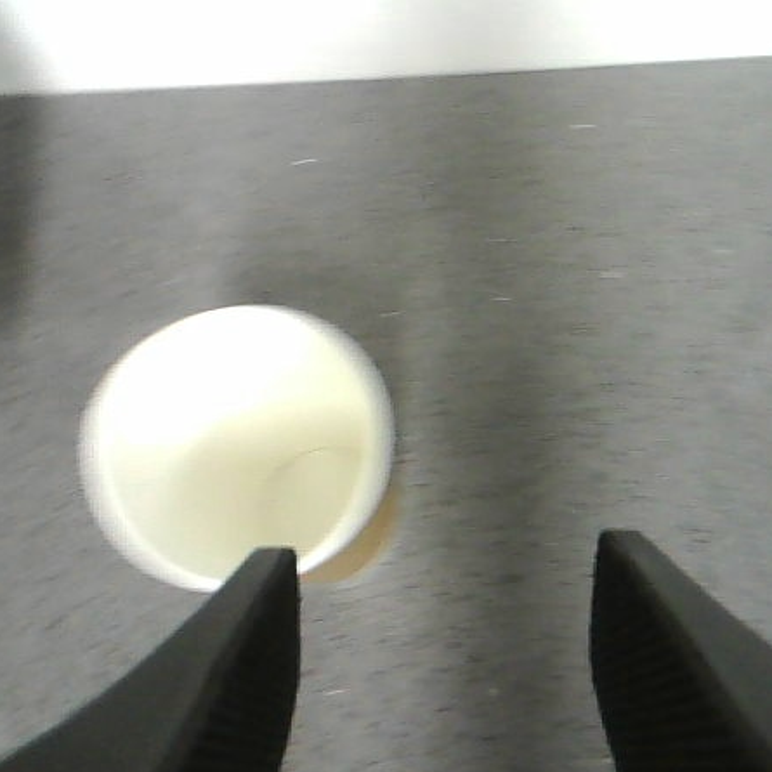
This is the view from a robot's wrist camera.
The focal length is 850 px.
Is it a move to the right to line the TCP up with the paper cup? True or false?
false
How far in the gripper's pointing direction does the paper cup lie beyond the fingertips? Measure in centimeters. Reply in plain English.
That'd be 18.7 cm.
